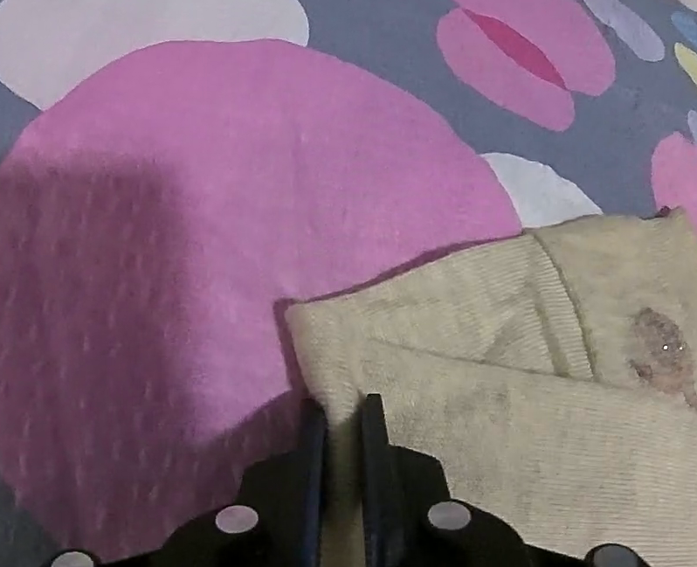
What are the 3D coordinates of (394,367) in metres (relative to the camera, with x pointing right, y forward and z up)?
(0.011, 0.123, -0.019)

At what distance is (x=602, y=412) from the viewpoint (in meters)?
0.14

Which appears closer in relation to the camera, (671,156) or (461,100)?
(461,100)

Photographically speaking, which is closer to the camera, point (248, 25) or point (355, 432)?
point (355, 432)

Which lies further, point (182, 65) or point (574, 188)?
point (574, 188)

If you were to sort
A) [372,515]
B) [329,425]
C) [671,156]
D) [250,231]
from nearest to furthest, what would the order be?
[372,515] < [329,425] < [250,231] < [671,156]

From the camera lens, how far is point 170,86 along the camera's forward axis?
0.15 metres

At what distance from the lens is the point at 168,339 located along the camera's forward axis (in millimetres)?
111

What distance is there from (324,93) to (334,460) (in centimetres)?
11.7

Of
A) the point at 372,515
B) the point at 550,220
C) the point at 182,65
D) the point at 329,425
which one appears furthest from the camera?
the point at 550,220

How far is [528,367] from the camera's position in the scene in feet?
0.45

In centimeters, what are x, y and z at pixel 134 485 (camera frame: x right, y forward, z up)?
(-4.2, 9.3, -4.0)

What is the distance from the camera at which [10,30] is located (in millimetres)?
140

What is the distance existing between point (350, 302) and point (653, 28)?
38.5 cm

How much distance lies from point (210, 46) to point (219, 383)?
4.54 inches

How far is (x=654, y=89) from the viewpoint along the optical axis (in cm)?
27.9

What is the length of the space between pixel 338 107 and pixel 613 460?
13.6cm

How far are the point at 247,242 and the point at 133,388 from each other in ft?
0.15

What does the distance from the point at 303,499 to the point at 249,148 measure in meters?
0.10

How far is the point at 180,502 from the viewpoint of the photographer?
9.5 centimetres

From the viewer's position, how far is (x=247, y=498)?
85 millimetres

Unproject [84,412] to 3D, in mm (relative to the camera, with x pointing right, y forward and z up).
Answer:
(-54, 97, -26)

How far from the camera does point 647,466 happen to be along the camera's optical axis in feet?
0.43
